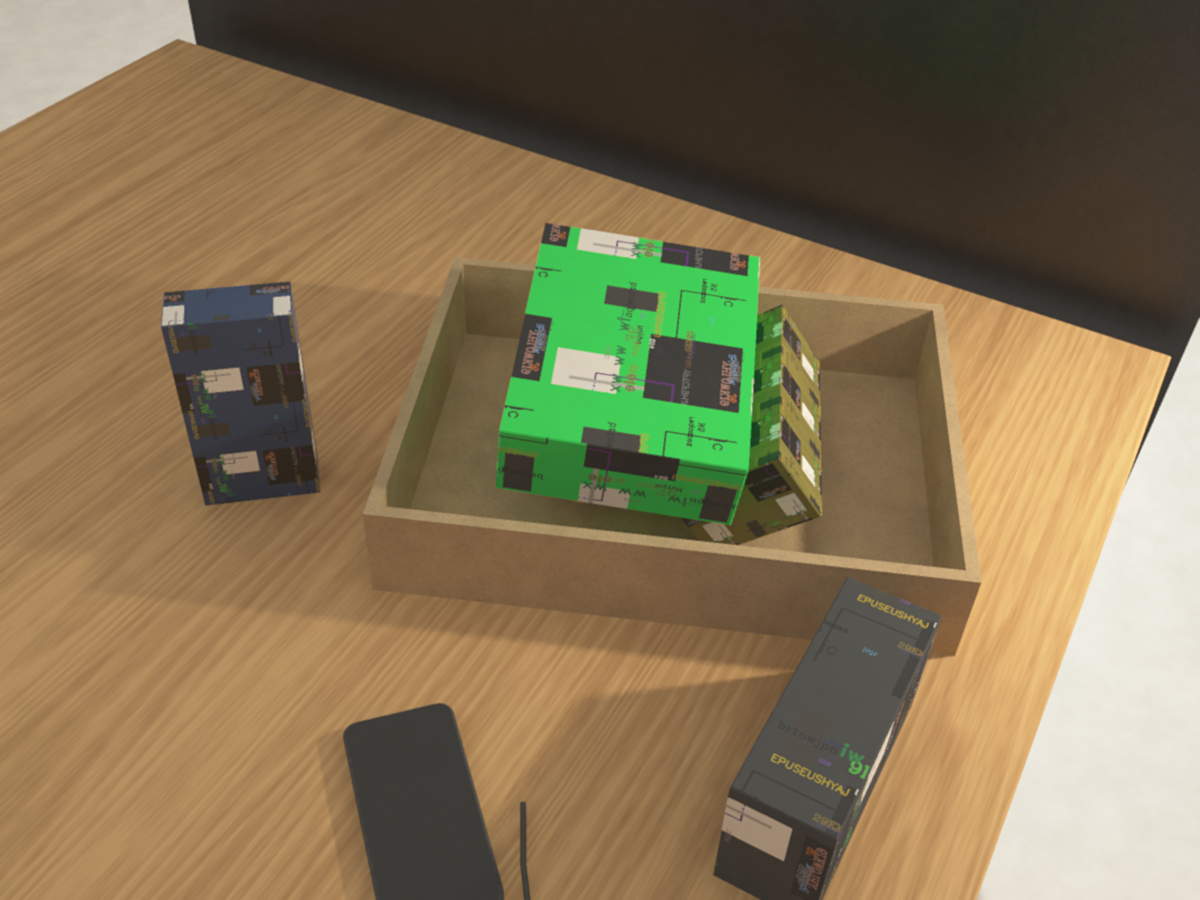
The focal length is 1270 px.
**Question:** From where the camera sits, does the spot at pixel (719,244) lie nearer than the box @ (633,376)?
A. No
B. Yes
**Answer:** A. No

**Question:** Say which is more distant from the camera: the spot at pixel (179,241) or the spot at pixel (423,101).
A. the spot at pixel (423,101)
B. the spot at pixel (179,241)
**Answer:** A. the spot at pixel (423,101)

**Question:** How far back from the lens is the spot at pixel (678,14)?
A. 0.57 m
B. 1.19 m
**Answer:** B. 1.19 m

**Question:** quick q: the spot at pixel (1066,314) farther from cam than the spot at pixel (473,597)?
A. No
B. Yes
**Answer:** B. Yes

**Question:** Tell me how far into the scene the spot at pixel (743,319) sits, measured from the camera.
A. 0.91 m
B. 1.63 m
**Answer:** A. 0.91 m

